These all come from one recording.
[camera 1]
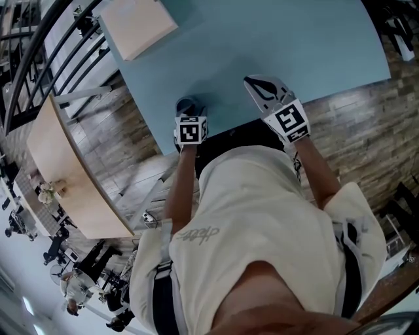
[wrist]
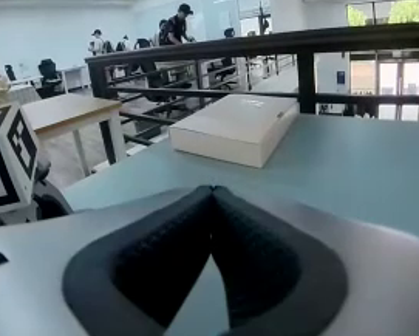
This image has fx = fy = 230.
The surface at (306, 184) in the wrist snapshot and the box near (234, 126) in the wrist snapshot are 21 cm apart.
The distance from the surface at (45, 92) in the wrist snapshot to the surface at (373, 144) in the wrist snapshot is 666 cm.
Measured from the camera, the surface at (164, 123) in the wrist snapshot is 128 cm away.
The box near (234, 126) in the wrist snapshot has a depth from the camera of 53 cm.
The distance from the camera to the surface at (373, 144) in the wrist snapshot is 47 cm.
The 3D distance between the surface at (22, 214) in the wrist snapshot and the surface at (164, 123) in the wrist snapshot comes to 112 cm.
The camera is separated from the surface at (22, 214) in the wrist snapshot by 20 cm.
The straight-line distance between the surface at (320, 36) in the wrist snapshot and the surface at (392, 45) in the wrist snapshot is 22 cm.
